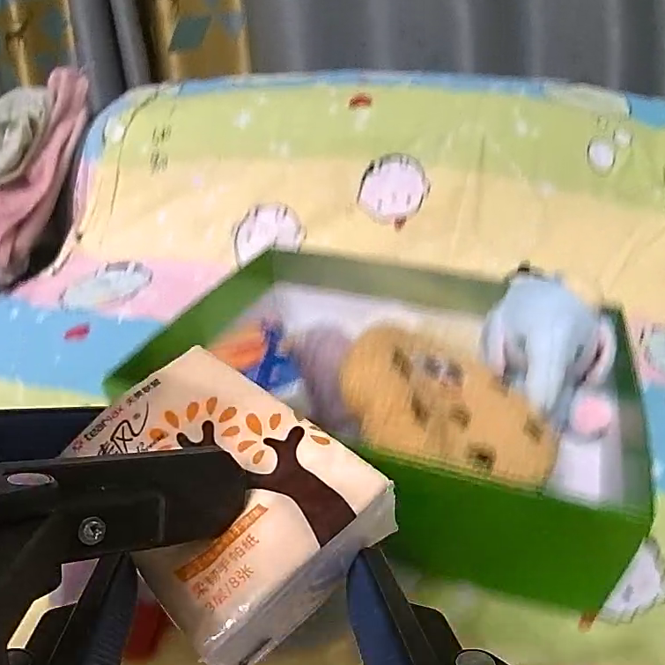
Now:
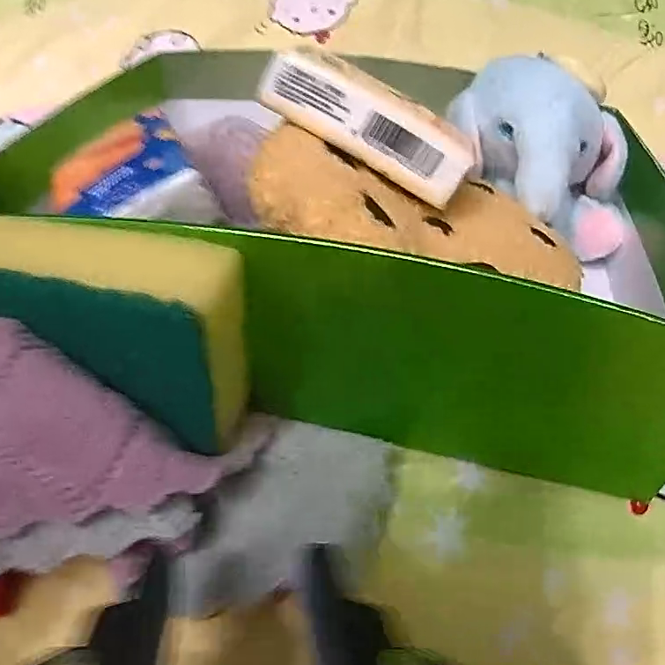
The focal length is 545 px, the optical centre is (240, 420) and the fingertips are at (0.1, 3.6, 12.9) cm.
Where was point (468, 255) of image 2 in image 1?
[475, 448]
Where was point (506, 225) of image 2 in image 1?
[506, 426]
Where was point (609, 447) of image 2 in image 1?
[558, 580]
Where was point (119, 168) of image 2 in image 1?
[249, 372]
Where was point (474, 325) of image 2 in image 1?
[465, 504]
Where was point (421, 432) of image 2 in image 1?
[439, 564]
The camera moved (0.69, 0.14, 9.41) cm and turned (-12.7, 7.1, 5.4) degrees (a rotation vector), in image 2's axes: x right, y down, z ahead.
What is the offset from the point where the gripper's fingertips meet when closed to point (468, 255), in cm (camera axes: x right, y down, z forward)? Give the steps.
Match in image 1: (475, 448)
Lens distortion: large, but it has little effect on this depth
With the camera's turn undone = (475, 448) rotated by (12.7, -7.1, -5.4) degrees = (398, 309)
Shift in x = 398 − 468 = -70 px
Pixels from centre = 398 − 240 = 158 px
Depth = (focal length × move right − pixels from centre × move ahead) / shift = (545 × 0.69 − 158 × 9.41) / (-70) = (376.05 − 1486.78) / (-70) = -1110.73 / (-70) = 15.9 cm
Right of the camera ≈ 7.3 cm
Down from the camera ≈ -5.3 cm
Offset = (right, down, depth) − fingertips = (7.3, -5.3, 15.9) − (0.1, 3.6, 12.9) = (7.2, -8.9, 3.0) cm
Between the fingers? no
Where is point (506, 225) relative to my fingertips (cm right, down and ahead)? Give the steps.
Match in image 1: (506, 426)
Lens distortion: large, but it has little effect on this depth
With the camera's turn undone = (506, 426) rotated by (12.7, -7.1, -5.4) degrees = (426, 285)
Shift in x = 426 − 506 = -80 px
Pixels from centre = 426 − 240 = 186 px
Depth = (focal length × move right − pixels from centre × move ahead) / shift = (545 × 0.69 − 186 × 9.41) / (-80) = (376.05 − 1750.26) / (-80) = -1374.21 / (-80) = 17.2 cm
Right of the camera ≈ 9.7 cm
Down from the camera ≈ -7.1 cm
Offset = (right, down, depth) − fingertips = (9.7, -7.1, 17.2) − (0.1, 3.6, 12.9) = (9.6, -10.7, 4.3) cm
Between the fingers? no
